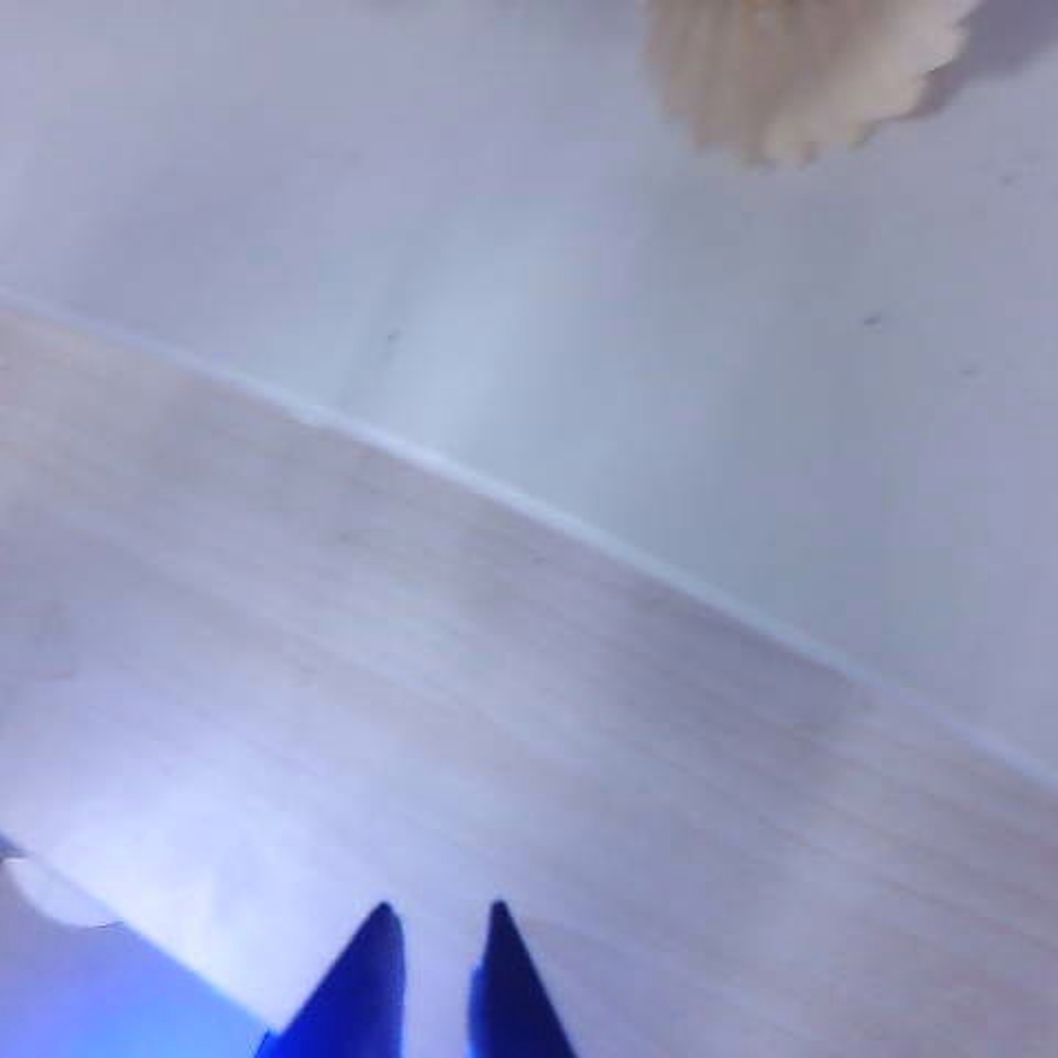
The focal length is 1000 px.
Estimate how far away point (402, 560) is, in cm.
29.2
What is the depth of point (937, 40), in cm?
19.6
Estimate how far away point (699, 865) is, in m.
0.241
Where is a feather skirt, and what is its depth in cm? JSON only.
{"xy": [805, 76], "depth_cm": 21.7}
